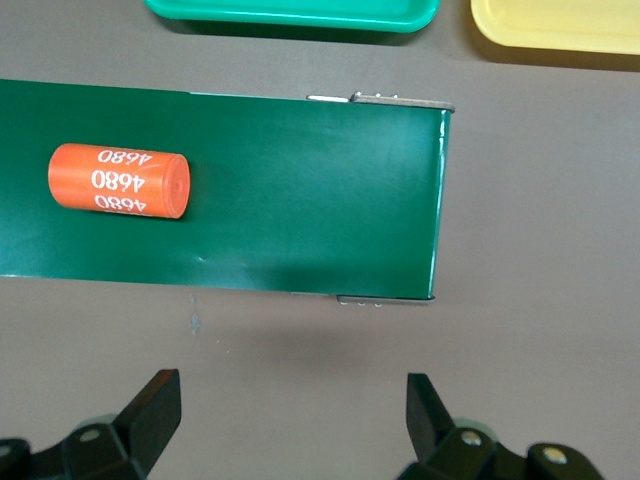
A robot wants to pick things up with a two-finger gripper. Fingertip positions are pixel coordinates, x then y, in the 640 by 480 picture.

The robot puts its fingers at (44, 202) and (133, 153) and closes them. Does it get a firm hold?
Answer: No

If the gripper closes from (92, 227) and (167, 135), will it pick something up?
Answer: Yes

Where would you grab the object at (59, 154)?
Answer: [[127, 226], [131, 134]]

